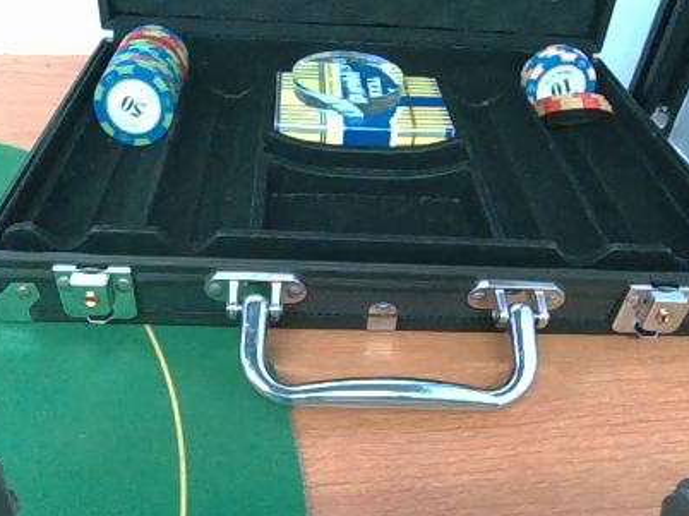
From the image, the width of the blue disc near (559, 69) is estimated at 4cm.
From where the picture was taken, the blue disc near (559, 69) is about 37cm away.
